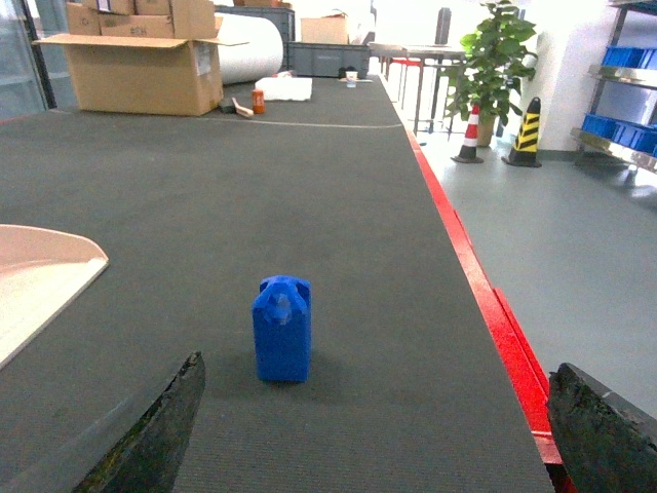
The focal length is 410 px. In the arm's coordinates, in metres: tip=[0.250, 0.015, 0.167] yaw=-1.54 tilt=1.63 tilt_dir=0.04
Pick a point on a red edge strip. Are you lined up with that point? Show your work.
Red edge strip: at (528, 379)
Spot straight below the gripper: below the image
Error right in the image ≈ 0.171 m
Error up in the image ≈ 0.207 m
Image right, in the arm's axes = (cos(yaw), sin(yaw)) = (cos(-1.54), sin(-1.54)) = (0.031, -1.000)
Image up, in the arm's axes = (-sin(yaw), cos(yaw)) = (1.000, 0.031)
Move = error right × image right + error up × image up = 0.171 × (0.031, -1.000) + 0.207 × (1.000, 0.031) = (0.212, -0.165) m
Goal = tip + move = (0.250, 0.015) + (0.212, -0.165) = (0.462, -0.150) m
Distance to move = √(0.212² + (-0.165)²) = 0.269 m
Lined up (within 0.02 m)? 0.269 ≥ 0.02, so no
